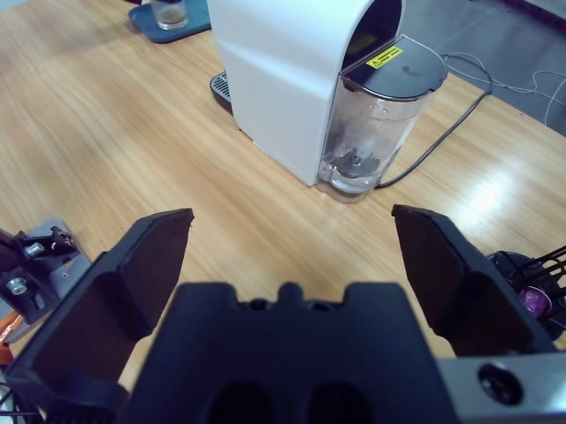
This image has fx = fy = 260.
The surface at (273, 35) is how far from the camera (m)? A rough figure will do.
~0.25 meters
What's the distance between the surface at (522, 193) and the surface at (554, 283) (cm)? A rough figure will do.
~14 centimeters
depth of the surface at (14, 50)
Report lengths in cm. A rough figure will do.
~51 centimeters
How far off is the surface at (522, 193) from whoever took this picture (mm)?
~389 millimeters
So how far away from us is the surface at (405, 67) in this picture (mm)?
~238 millimeters
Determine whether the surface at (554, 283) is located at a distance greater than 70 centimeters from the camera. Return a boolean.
false
